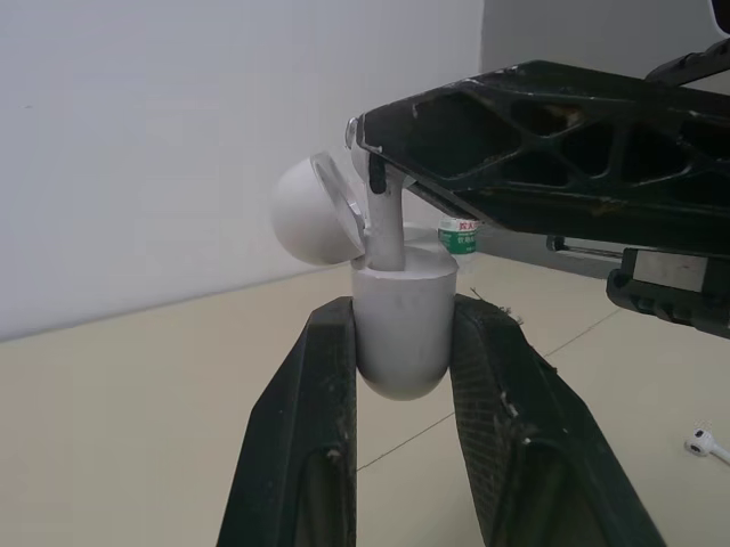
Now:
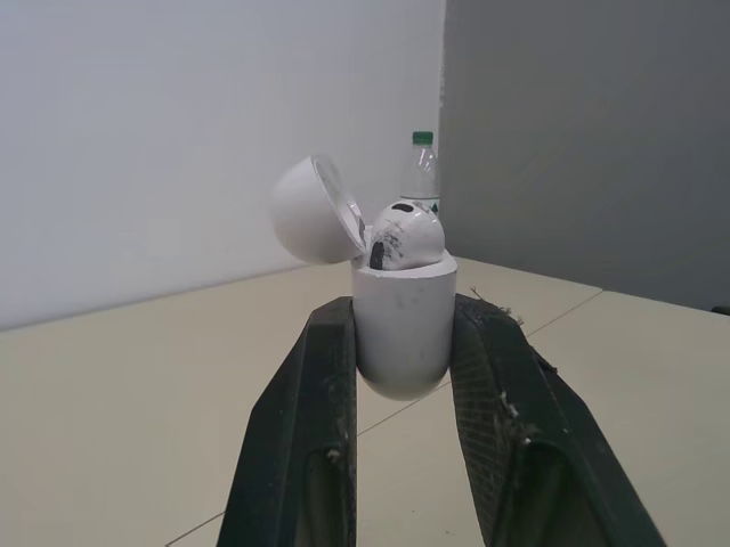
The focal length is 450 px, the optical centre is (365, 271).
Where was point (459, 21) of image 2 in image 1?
[497, 16]
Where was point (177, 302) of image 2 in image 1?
[220, 301]
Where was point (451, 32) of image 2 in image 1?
[488, 28]
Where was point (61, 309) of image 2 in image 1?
[110, 308]
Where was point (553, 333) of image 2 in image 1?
[600, 337]
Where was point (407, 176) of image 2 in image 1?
hidden
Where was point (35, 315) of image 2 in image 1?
[88, 313]
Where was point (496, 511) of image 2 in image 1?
on the gripper
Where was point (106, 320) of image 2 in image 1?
[154, 319]
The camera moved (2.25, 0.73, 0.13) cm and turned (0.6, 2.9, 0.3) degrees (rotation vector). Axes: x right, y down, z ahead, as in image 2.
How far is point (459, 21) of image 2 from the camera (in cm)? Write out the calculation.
Match in image 1: (497, 16)
Lens distortion: small
With the camera's turn undone = (497, 16) rotated by (-0.6, -2.9, -0.3) degrees = (471, 25)
Disparity in x = 471 - 459 = 12 px
Pixels from centre = 471 - 365 = 106 px
Depth = (focal length × move right - pixels from centre × move ahead) / disparity = (450 × 2.25 - 106 × 0.13) / 12 = (1012.5 - 13.78) / 12 = 998.72 / 12 = 83.2 cm
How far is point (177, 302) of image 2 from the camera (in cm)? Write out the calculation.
Match in image 1: (220, 301)
Lens distortion: small
With the camera's turn undone = (220, 301) rotated by (-0.6, -2.9, -0.3) degrees = (194, 307)
Disparity in x = 194 - 177 = 17 px
Pixels from centre = 194 - 365 = -171 px
Depth = (focal length × move right - pixels from centre × move ahead) / disparity = (450 × 2.25 - (-171) × 0.13) / 17 = (1012.5 - (-22.23)) / 17 = 1034.73 / 17 = 60.9 cm
